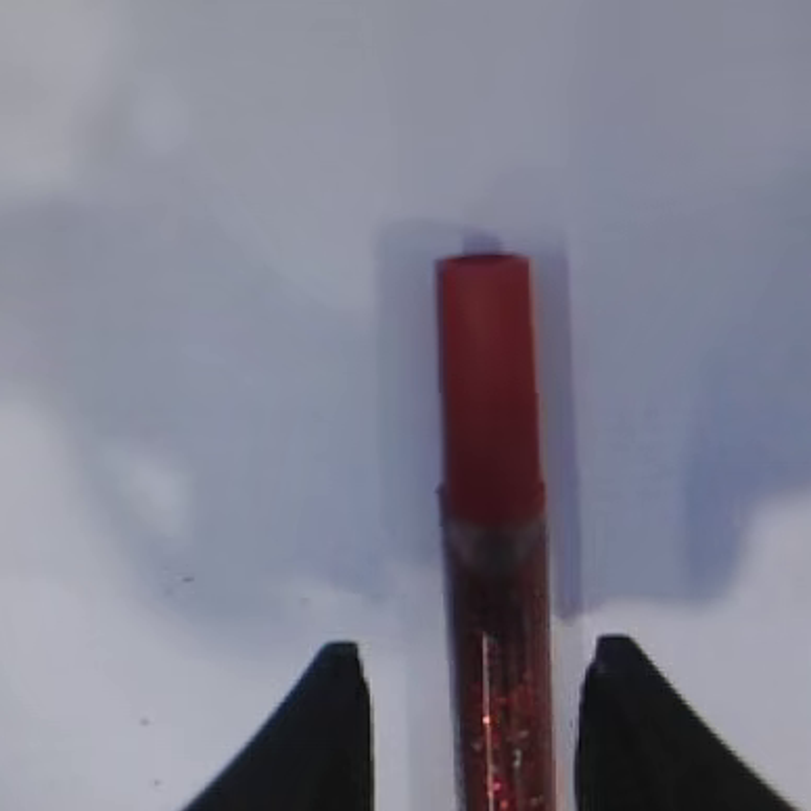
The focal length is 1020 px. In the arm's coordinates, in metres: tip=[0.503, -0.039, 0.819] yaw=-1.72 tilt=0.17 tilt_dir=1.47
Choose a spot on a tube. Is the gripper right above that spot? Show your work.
Tube: at (492, 410)
Spot straight below the gripper: (484, 599)
Error right in the image ≈ 0.000 m
Error up in the image ≈ 0.025 m
Image right, in the arm's axes = (cos(yaw), sin(yaw)) = (cos(-1.72), sin(-1.72)) = (-0.149, -0.989)
Image up, in the arm's axes = (-sin(yaw), cos(yaw)) = (0.989, -0.149)
Move = error right × image right + error up × image up = 0.000 × (-0.149, -0.989) + 0.025 × (0.989, -0.149) = (0.025, -0.004) m
Goal = tip + move = (0.503, -0.039) + (0.025, -0.004) = (0.528, -0.043) m
Distance to move = √(0.025² + (-0.004)²) = 0.025 m
Lined up (within 0.02 m)? 0.025 ≥ 0.02, so no
